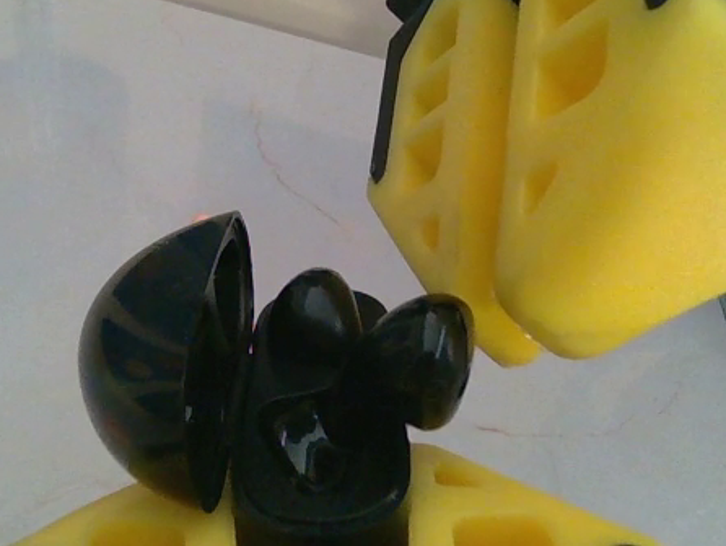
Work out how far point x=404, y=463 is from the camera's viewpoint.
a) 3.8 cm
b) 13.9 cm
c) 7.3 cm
c
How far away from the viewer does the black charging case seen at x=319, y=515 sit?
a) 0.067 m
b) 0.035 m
a
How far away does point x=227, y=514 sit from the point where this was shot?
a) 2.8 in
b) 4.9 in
a
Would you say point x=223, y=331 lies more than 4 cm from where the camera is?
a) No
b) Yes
b
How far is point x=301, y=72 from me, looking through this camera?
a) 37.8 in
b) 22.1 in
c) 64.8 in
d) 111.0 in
b
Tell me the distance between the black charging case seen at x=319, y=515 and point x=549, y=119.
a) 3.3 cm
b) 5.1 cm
b
